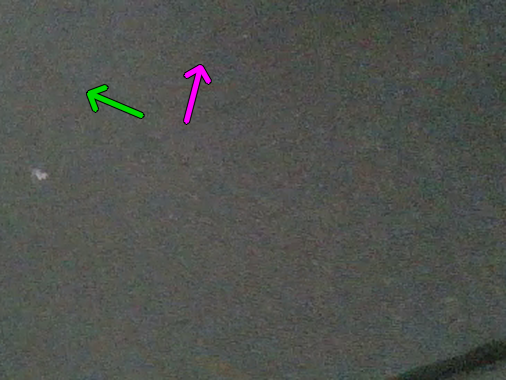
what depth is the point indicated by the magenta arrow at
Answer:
19.8 centimeters.
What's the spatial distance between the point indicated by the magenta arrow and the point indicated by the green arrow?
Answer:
5.9 centimeters.
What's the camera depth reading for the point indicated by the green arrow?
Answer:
22.9 centimeters.
